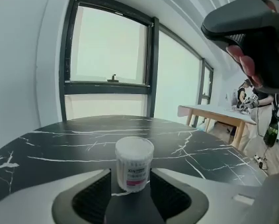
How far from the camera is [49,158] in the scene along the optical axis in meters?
0.168

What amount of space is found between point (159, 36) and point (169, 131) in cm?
133.2

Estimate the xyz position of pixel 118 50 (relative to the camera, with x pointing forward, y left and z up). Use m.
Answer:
(0.896, 0.194, 0.616)

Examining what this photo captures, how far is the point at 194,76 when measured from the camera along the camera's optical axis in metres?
1.959

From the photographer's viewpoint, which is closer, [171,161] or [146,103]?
[171,161]

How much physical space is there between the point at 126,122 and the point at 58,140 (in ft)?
0.989

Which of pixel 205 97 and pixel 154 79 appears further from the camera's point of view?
pixel 205 97

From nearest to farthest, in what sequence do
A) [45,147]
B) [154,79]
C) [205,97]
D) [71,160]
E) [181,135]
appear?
[71,160], [45,147], [181,135], [154,79], [205,97]

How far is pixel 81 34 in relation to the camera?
2.125ft

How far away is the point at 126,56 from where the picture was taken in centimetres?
96.6

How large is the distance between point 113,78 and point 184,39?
145.2 centimetres

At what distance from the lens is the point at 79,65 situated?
0.712 m

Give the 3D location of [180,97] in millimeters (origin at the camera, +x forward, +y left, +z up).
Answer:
(1713, -730, 269)

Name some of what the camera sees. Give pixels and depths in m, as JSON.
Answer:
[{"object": "container", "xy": [134, 164], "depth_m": 0.115}]

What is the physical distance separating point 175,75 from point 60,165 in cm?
168.0

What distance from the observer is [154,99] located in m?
1.174

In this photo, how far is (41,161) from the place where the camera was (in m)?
0.148

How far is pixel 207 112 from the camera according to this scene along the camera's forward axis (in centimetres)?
93.1
